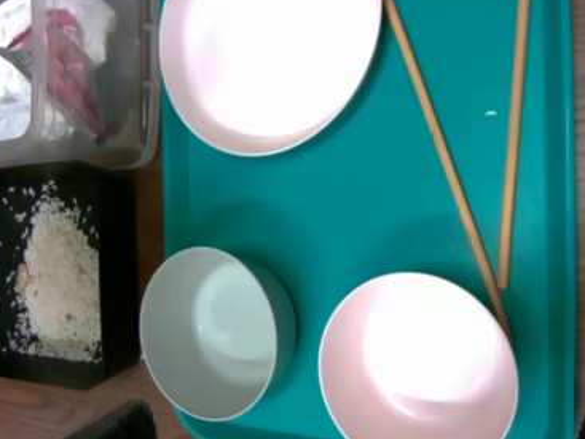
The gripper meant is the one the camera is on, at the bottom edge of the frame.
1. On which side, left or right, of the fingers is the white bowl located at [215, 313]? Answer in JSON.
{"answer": "left"}
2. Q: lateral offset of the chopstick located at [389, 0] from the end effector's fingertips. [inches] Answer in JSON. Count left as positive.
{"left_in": -0.5}
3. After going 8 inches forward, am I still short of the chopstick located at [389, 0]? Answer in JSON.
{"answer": true}
